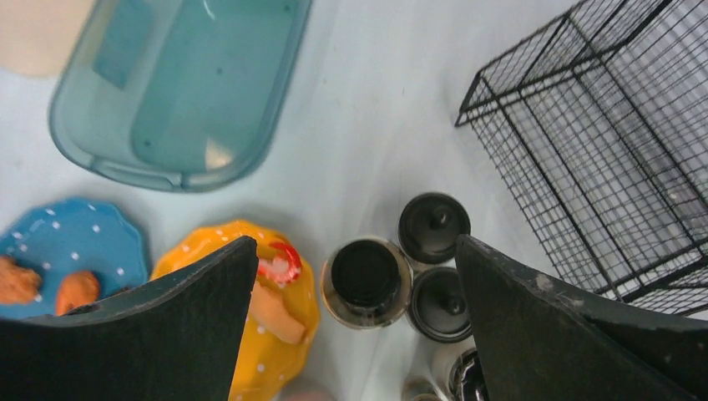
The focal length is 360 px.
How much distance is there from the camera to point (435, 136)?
17.75 inches

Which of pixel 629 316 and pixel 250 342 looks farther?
pixel 250 342

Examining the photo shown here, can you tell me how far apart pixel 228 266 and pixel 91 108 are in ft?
1.406

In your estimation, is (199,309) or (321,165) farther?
(321,165)

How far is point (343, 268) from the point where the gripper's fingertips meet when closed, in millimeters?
22

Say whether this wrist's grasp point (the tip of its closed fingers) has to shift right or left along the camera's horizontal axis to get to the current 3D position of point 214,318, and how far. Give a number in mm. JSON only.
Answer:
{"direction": "left", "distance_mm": 41}

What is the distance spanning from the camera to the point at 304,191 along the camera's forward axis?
1.436ft

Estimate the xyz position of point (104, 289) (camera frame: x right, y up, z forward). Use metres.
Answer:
(-0.285, -0.099, 0.401)

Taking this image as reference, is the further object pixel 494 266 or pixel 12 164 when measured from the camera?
pixel 12 164

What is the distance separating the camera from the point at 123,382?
65 millimetres

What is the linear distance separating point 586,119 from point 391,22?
0.288m

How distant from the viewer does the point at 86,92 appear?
0.413 metres

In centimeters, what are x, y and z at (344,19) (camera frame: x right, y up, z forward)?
(-1.8, 25.7, 50.4)

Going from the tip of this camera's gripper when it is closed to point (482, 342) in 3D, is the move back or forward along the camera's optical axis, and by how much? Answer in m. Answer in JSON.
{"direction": "back", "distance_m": 0.031}

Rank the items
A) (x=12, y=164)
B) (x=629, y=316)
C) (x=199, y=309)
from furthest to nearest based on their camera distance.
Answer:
(x=12, y=164) → (x=199, y=309) → (x=629, y=316)

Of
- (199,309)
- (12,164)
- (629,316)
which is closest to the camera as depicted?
(629,316)

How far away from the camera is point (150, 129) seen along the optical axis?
0.466 m

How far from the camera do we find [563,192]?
424mm

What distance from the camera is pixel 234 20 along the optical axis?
508 mm

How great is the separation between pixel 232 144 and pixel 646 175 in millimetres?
503

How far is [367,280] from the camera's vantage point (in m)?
0.164

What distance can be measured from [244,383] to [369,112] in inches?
13.59

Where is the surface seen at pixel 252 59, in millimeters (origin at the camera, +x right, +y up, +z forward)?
(-143, 195, 490)

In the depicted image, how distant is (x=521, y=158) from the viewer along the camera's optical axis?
1.441 ft

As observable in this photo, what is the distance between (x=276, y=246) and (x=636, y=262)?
0.400m

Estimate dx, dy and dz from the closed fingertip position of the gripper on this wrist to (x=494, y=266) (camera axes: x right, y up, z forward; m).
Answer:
(0.042, -0.002, -0.041)

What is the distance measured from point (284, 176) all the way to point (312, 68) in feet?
0.519
